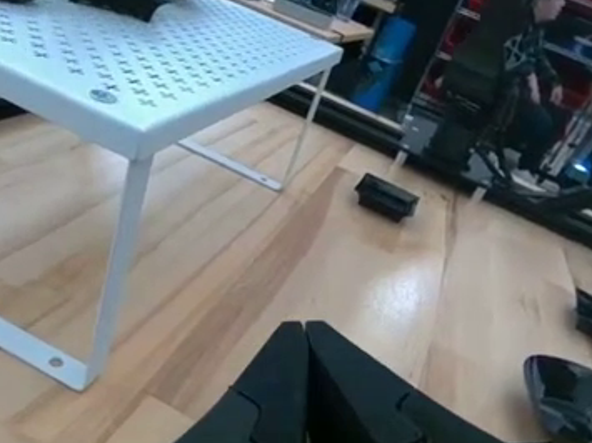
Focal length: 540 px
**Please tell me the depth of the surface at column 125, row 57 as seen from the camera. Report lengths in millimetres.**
244

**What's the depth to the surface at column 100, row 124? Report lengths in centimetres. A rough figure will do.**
19

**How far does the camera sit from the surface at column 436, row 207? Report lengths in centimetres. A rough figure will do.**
65

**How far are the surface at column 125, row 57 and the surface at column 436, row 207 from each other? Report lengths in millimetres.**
475

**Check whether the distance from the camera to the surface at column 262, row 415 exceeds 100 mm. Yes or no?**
no

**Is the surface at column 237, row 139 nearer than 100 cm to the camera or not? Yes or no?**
yes

